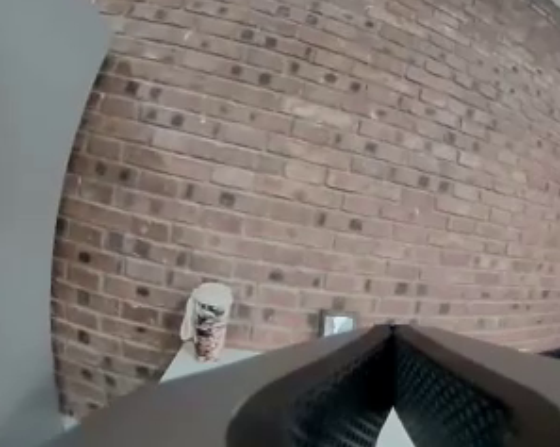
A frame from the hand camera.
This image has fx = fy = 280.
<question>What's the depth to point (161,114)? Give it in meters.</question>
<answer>0.767 m</answer>
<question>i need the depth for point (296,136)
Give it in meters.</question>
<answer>0.775 m</answer>
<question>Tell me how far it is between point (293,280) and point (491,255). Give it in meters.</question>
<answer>0.685 m</answer>
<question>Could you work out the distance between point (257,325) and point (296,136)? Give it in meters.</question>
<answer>0.526 m</answer>
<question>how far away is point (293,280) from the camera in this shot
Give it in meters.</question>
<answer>0.799 m</answer>
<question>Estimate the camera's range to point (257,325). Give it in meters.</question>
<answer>0.804 m</answer>
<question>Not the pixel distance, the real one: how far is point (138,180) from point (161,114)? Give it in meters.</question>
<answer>0.181 m</answer>
